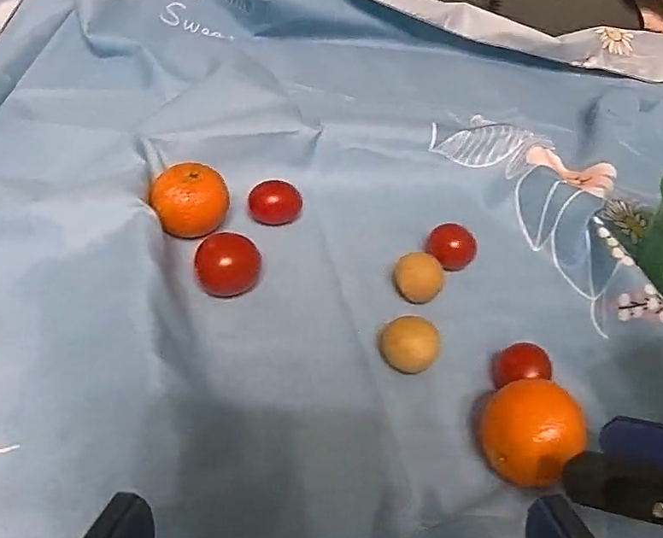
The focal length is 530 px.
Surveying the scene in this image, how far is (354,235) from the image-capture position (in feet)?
0.988

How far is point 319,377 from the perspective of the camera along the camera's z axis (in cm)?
22.3

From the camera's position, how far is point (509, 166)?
370 millimetres

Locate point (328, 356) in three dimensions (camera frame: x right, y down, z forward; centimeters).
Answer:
(-0.1, 3.9, 23.4)

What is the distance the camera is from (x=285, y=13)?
0.516m

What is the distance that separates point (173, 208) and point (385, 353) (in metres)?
0.127

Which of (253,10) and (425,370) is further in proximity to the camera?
(253,10)

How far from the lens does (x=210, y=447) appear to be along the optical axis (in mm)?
185

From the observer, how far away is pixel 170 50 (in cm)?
44.3

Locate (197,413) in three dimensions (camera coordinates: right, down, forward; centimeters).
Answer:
(-5.3, 5.5, 19.5)

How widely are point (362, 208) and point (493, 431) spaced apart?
0.558 feet

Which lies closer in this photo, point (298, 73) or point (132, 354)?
point (132, 354)

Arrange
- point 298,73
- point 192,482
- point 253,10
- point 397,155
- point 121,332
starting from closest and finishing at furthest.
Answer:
point 192,482
point 121,332
point 397,155
point 298,73
point 253,10

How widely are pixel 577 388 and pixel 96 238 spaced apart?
0.253 m

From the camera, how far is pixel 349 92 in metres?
0.435

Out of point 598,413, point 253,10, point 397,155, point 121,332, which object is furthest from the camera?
point 253,10

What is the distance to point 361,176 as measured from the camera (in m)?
0.338

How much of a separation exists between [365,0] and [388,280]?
41.1 centimetres

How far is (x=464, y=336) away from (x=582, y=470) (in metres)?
0.117

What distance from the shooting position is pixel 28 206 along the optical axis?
0.240m

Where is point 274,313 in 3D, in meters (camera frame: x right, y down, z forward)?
(-0.027, 0.021, 0.246)

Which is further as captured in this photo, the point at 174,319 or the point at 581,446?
the point at 174,319

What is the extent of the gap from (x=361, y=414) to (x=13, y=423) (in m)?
0.147
